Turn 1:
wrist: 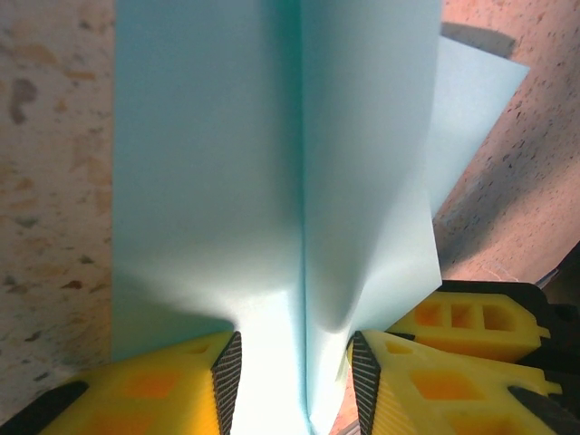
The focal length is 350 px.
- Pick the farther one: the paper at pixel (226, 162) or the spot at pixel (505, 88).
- the spot at pixel (505, 88)
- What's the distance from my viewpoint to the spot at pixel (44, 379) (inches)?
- 2.5 inches
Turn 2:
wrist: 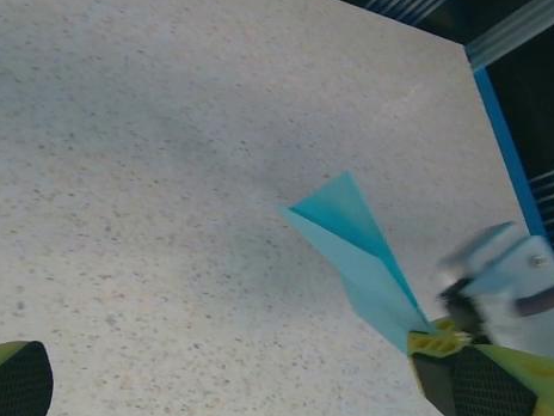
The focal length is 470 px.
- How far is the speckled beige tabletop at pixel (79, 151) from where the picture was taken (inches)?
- 14.6 inches
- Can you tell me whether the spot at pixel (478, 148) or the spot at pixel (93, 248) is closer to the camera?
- the spot at pixel (93, 248)
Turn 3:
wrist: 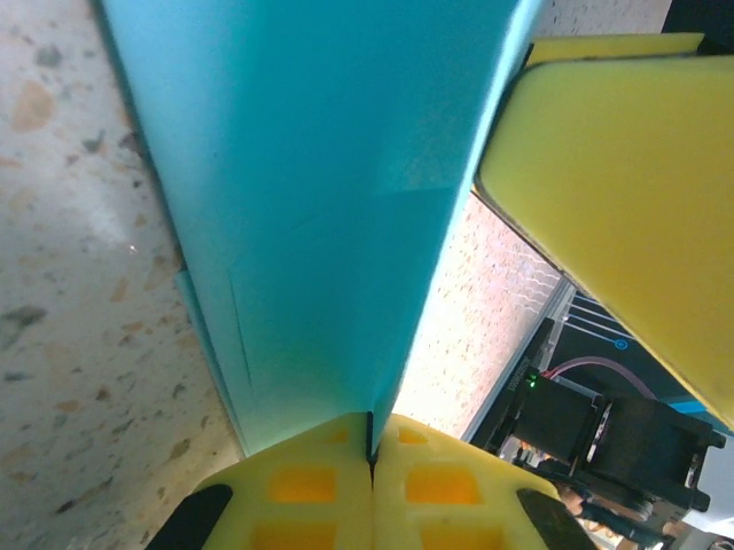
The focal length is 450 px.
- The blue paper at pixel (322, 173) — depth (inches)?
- 2.7 inches
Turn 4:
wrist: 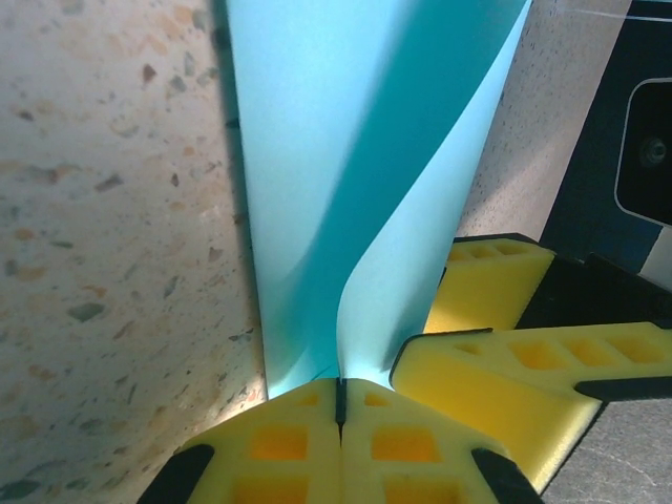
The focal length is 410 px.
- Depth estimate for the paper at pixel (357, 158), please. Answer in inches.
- 3.2 inches
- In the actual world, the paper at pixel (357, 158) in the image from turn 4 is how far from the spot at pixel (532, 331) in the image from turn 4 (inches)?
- 2.3 inches
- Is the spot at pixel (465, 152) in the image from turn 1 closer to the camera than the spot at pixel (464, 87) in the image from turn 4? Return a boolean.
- false
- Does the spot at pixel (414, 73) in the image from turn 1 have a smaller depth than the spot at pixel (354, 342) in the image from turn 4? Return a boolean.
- true
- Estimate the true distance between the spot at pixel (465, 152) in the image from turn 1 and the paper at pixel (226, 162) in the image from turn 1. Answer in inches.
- 3.1 inches
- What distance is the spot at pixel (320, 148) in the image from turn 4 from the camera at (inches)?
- 2.9 inches
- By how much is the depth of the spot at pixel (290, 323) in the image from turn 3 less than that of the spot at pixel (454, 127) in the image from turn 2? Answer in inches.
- 25.4 inches
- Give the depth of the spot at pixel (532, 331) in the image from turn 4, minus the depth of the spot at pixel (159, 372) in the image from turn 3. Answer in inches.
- 1.3 inches
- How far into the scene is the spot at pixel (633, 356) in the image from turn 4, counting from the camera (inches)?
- 3.6 inches
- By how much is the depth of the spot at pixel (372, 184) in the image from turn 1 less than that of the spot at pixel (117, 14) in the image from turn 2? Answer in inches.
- 14.3 inches
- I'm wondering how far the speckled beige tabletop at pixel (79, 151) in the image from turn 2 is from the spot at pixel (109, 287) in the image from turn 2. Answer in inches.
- 4.5 inches
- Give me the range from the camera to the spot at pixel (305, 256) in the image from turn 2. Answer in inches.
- 18.5 inches
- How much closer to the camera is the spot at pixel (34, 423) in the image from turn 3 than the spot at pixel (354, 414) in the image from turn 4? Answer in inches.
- 0.9 inches
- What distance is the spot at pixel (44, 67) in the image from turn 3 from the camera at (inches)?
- 1.6 inches
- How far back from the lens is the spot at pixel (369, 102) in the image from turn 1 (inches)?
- 2.5 inches
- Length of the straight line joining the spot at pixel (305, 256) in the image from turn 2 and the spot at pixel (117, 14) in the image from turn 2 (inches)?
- 11.9 inches
